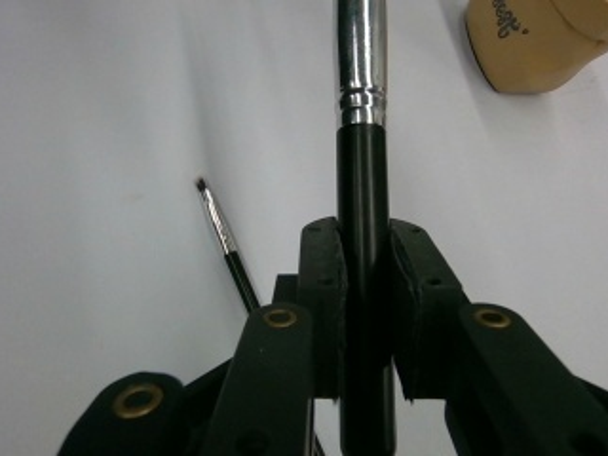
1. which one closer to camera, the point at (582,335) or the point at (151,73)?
The point at (151,73) is nearer the lens.
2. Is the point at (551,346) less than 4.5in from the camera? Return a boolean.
false
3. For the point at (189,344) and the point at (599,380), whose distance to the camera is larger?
That's the point at (599,380).
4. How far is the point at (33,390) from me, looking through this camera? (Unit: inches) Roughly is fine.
Its depth is about 6in.
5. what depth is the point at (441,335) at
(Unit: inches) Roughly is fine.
3in from the camera.
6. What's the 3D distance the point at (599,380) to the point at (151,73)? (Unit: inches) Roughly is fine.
About 11in.
